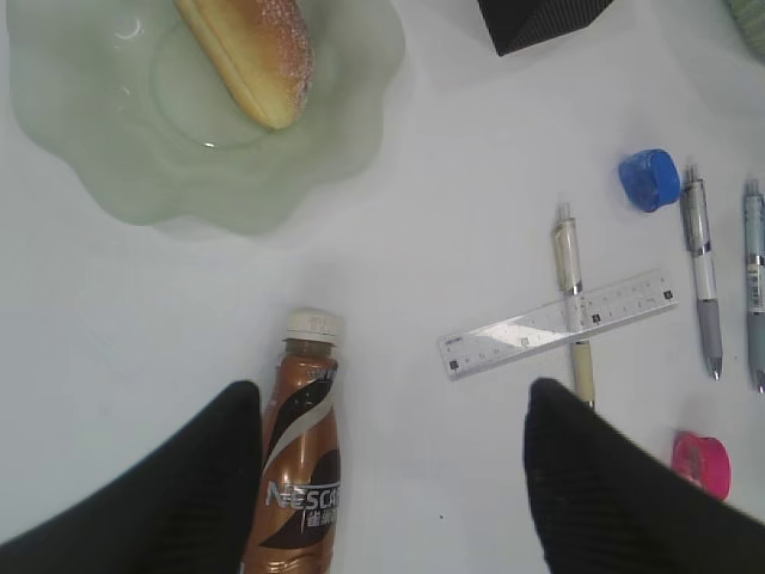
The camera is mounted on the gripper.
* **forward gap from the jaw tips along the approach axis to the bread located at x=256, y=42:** 254 mm
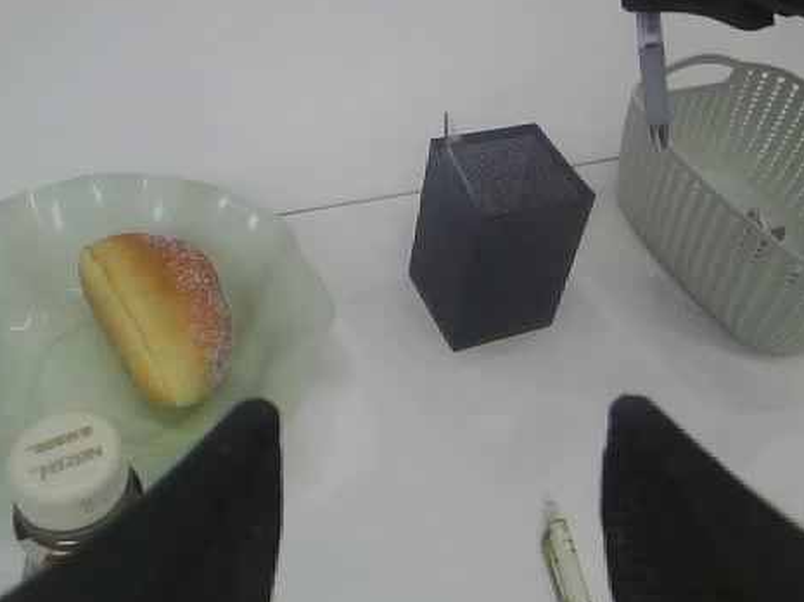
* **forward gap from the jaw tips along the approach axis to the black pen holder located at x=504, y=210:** 318 mm
